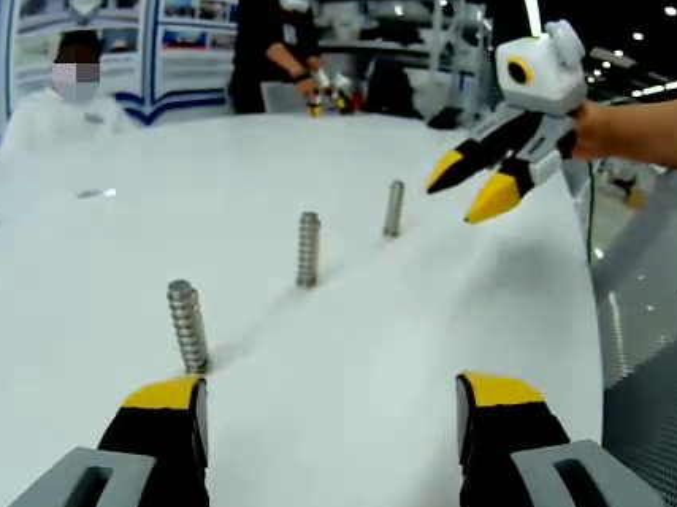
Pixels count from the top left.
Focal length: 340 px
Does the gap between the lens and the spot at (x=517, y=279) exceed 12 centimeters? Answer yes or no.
Yes.
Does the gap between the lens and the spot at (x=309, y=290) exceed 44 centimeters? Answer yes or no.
No.
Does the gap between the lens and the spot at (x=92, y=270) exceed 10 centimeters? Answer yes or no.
Yes.
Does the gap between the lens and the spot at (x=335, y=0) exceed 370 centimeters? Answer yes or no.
No.
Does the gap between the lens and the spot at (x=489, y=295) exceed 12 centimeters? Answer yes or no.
Yes.
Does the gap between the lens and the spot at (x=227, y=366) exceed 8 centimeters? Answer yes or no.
Yes.
